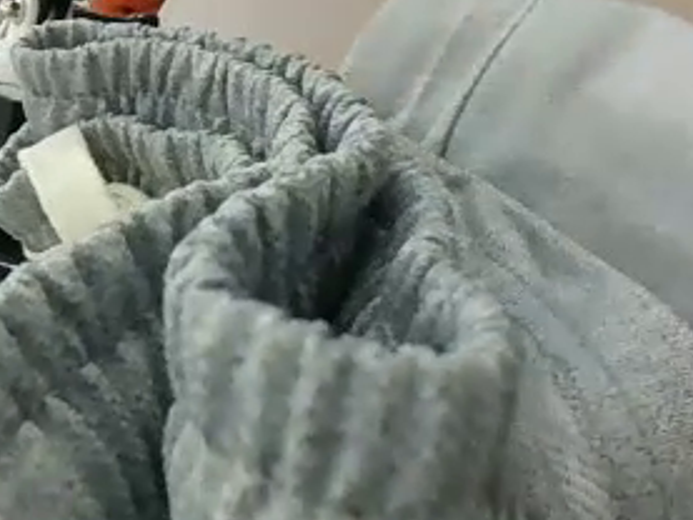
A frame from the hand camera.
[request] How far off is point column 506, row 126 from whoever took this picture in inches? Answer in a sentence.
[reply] It's about 9.9 in away.
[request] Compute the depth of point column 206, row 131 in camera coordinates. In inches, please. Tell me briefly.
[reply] Roughly 7.4 in.
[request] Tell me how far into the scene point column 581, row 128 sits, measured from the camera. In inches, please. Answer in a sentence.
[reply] The depth is 9.0 in.
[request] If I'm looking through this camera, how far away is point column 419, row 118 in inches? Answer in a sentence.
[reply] The camera is 11.1 in from point column 419, row 118.
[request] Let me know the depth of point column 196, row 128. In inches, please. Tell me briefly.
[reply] Around 7.4 in.
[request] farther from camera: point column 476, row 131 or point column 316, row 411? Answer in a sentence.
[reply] The more distant is point column 476, row 131.
